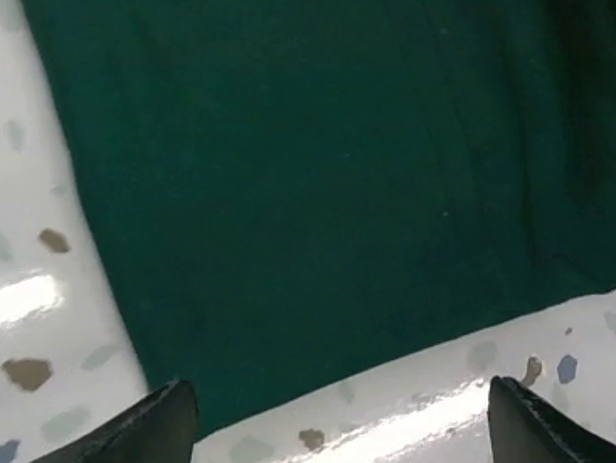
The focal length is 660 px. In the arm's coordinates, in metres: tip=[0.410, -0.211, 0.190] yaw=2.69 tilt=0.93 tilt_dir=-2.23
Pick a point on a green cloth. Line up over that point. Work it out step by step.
Green cloth: at (419, 105)
Where the gripper would land: (264, 349)
Offset right in the picture ≈ 0.075 m
Offset up in the picture ≈ 0.121 m
Picture right, in the arm's axes = (cos(yaw), sin(yaw)) = (cos(2.69), sin(2.69)) = (-0.900, 0.436)
Picture up, in the arm's axes = (-sin(yaw), cos(yaw)) = (-0.436, -0.900)
Move = offset right × picture right + offset up × picture up = 0.075 × (-0.900, 0.436) + 0.121 × (-0.436, -0.900) = (-0.120, -0.076) m
New position = tip + move = (0.410, -0.211) + (-0.120, -0.076) = (0.290, -0.287) m
Length of the move = √((-0.120)² + (-0.076)²) = 0.142 m
Lined up before moving (within 0.02 m)? 0.142 ≥ 0.02, so no
